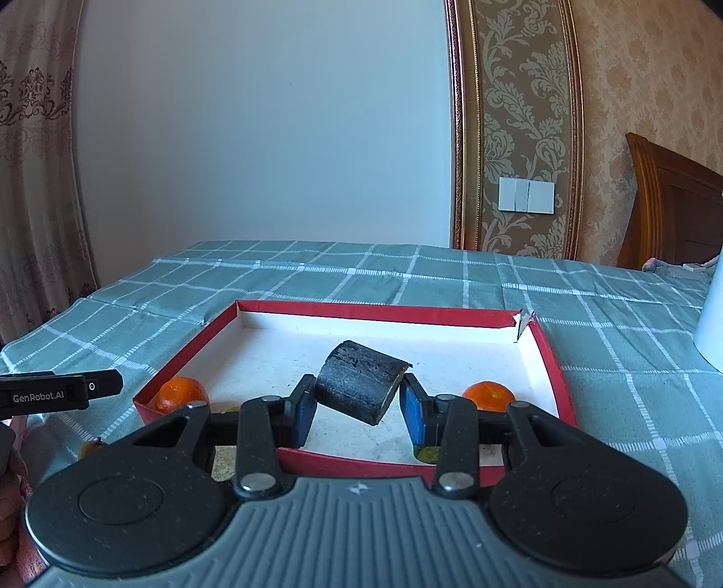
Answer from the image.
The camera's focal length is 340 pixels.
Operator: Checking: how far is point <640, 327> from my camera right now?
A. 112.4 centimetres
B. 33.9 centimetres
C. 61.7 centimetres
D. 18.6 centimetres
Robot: B. 33.9 centimetres
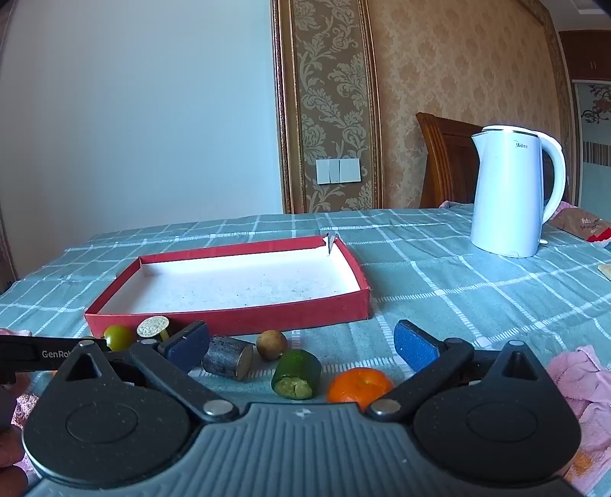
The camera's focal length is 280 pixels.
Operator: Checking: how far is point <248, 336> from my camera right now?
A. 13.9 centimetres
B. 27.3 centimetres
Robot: B. 27.3 centimetres
